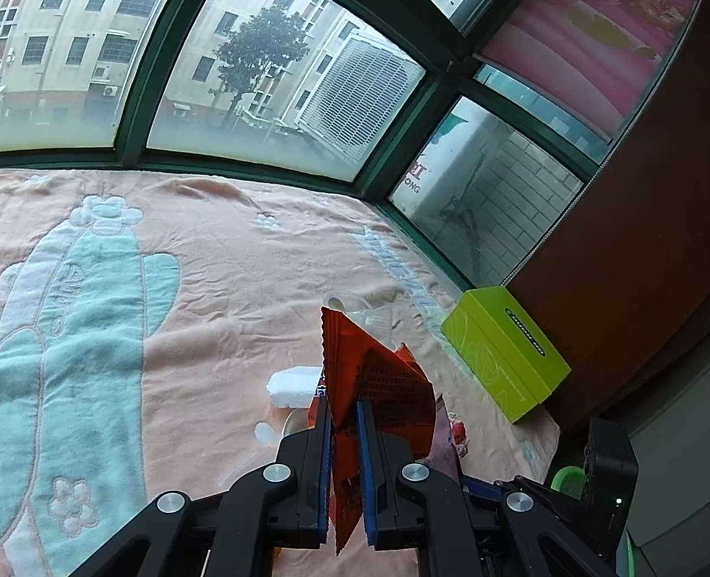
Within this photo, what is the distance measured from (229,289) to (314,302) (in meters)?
0.113

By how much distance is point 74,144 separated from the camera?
14.69 inches

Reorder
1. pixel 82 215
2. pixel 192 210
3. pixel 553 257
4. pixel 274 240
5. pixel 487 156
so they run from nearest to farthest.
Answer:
pixel 82 215
pixel 192 210
pixel 274 240
pixel 553 257
pixel 487 156

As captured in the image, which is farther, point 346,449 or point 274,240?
point 274,240

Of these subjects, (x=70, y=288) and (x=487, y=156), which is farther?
(x=487, y=156)

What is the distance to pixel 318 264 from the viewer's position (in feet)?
1.682

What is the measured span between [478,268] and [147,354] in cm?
128.3

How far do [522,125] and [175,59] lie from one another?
2.345 feet

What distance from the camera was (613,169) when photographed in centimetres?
45.9

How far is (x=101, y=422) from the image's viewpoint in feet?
0.597

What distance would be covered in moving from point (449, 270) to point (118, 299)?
2.329 ft

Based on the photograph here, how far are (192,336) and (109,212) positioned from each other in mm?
226

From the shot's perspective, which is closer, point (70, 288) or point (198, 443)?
point (198, 443)

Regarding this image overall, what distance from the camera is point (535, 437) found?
1.529 ft

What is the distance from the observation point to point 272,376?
29.0 centimetres

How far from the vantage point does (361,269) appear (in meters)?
0.572

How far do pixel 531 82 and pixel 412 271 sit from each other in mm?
547

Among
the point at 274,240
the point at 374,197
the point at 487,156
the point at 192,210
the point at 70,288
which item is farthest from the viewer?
the point at 487,156

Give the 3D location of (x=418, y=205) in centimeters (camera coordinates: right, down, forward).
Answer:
(21.6, -28.4, 112.1)

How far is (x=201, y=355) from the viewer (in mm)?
280

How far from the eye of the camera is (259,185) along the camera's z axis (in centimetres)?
62.6

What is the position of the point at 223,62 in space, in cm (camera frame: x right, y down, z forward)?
(-21.4, -39.0, 45.5)

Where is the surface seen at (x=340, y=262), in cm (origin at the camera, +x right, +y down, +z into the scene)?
(-2.3, -4.3, 55.6)
